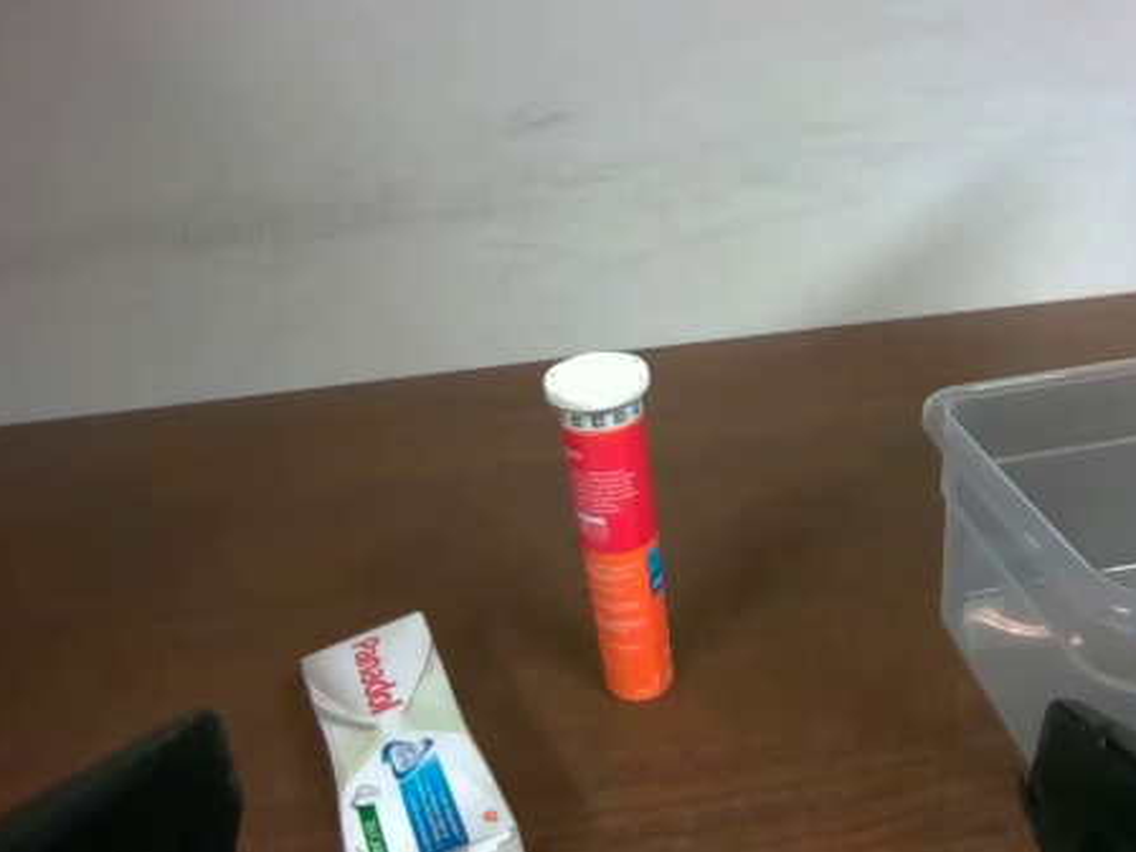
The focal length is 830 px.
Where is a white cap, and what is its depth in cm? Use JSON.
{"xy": [597, 381], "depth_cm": 26.7}
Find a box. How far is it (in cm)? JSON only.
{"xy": [427, 822], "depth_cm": 25.0}
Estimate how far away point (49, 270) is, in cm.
59.3
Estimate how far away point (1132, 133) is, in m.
0.57
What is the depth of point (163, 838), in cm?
8.1
